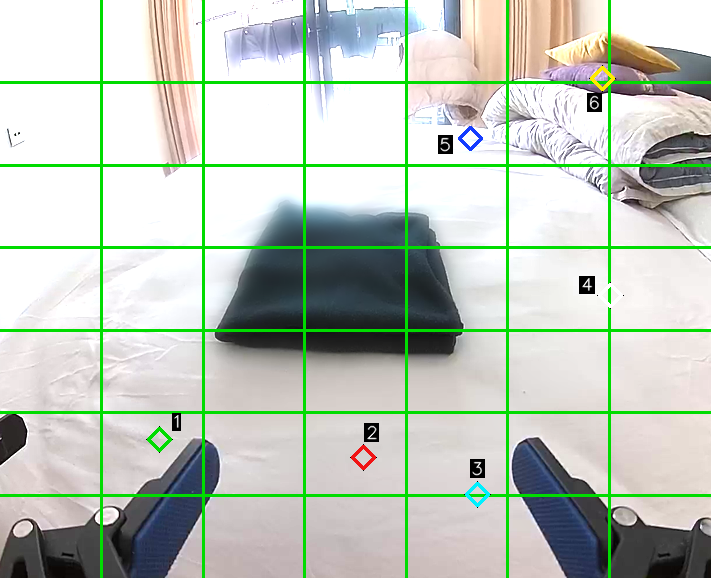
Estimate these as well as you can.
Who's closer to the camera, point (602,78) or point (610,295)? point (610,295)
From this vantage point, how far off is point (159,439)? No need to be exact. 0.25 metres
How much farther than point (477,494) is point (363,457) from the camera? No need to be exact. 0.03 metres
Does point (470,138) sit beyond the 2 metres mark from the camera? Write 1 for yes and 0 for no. 0
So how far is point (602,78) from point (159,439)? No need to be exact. 1.30 metres
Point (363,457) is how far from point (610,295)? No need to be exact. 0.38 metres
